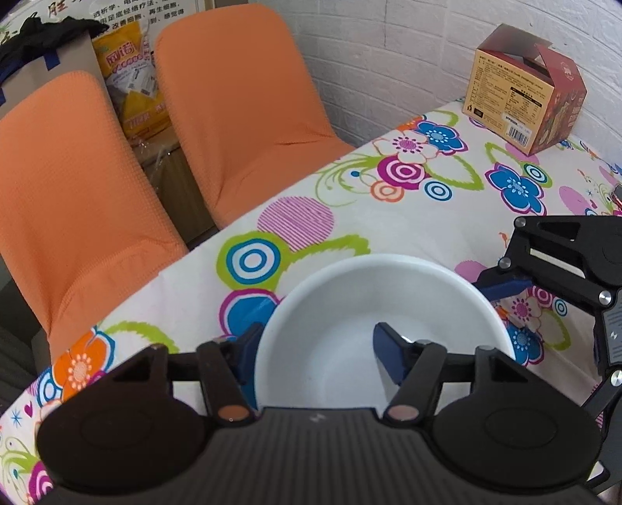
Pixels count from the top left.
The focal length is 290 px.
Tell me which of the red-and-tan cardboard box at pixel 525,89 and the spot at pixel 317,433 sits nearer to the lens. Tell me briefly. Should be the spot at pixel 317,433.
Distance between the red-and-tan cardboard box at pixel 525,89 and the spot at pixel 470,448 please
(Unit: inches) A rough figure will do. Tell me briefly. It's about 15 inches.
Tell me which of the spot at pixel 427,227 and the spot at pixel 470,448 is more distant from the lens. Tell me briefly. The spot at pixel 427,227, it's more distant.
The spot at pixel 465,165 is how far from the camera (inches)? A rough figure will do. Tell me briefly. Somewhere near 11 inches.
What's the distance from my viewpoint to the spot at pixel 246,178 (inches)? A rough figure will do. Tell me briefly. The spot at pixel 246,178 sits about 25 inches away.
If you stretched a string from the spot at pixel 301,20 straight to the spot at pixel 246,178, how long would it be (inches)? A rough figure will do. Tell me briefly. About 22 inches apart.
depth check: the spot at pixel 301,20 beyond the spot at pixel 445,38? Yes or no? Yes
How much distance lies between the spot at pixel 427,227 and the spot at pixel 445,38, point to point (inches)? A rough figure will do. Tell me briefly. Close to 21 inches.
